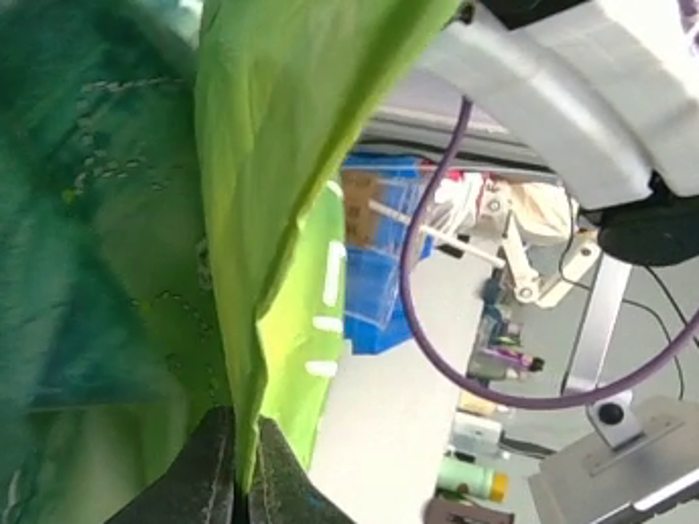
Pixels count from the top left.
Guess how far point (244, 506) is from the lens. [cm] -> It's about 9.7 cm away.
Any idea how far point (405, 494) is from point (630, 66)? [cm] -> It's about 230.0 cm.
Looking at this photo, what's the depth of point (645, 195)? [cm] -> I'd estimate 55.3 cm.
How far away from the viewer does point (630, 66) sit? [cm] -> 45.5 cm or so.
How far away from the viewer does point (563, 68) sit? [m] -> Roughly 0.478 m.
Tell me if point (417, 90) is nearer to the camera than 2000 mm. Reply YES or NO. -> YES.
